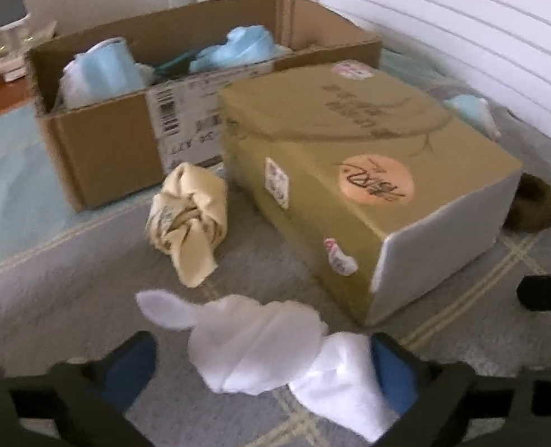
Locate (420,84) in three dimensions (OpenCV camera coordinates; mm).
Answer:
(129, -125, 345)

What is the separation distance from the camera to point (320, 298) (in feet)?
0.618

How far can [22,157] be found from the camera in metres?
0.277

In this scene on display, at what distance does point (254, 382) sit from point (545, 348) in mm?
142

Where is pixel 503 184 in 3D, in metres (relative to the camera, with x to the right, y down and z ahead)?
(0.101, -0.018, 0.166)

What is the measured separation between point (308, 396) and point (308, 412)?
2.7 cm

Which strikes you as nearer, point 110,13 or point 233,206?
point 233,206

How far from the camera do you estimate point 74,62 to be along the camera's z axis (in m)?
0.230

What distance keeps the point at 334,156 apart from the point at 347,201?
2.4 cm

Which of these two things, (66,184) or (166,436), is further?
(66,184)

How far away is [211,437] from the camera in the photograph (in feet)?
0.473

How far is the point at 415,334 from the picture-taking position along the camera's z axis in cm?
17.4

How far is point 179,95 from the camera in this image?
213 mm

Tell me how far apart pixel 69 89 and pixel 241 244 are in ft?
0.458

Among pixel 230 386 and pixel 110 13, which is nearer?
pixel 230 386

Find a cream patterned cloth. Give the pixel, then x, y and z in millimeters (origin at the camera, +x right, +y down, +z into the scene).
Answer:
(188, 222), at (-41, -1, 196)

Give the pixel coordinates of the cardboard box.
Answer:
[112,143]

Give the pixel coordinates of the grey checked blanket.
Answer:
[56,288]

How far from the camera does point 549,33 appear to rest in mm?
275

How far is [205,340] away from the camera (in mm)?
131
